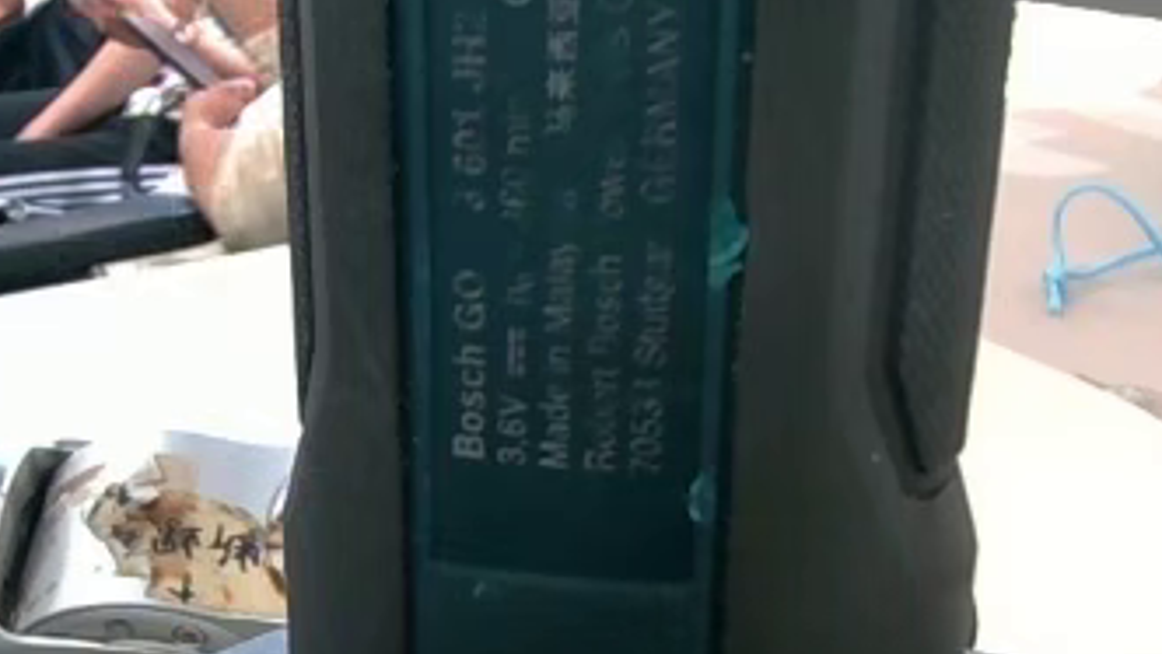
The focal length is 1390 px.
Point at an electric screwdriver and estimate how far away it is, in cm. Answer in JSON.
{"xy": [642, 215], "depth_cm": 5.9}
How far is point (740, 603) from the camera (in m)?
0.062
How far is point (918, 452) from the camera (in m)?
0.063
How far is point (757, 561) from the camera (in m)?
0.062
